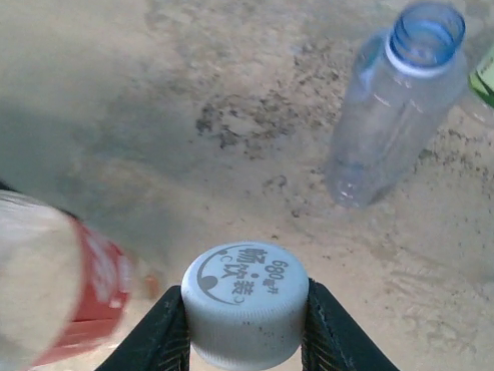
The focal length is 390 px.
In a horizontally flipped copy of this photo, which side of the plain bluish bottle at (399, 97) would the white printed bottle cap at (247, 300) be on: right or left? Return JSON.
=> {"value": "right"}
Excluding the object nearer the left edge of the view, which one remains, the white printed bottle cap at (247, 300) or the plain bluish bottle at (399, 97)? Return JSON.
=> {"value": "the plain bluish bottle"}
